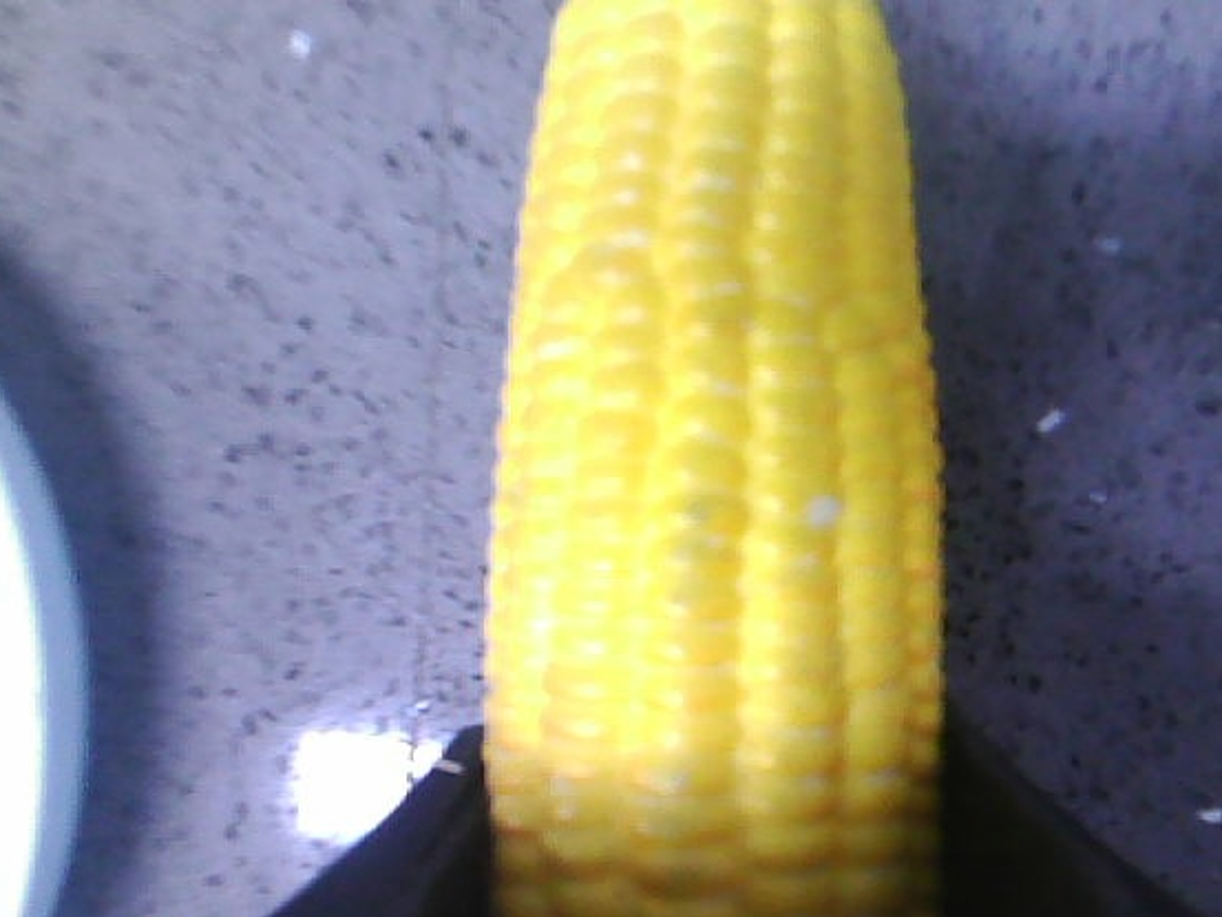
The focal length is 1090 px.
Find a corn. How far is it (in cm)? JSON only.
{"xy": [717, 573], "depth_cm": 8.9}
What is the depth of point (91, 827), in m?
0.169
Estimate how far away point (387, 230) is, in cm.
16.4
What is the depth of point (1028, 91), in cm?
14.9
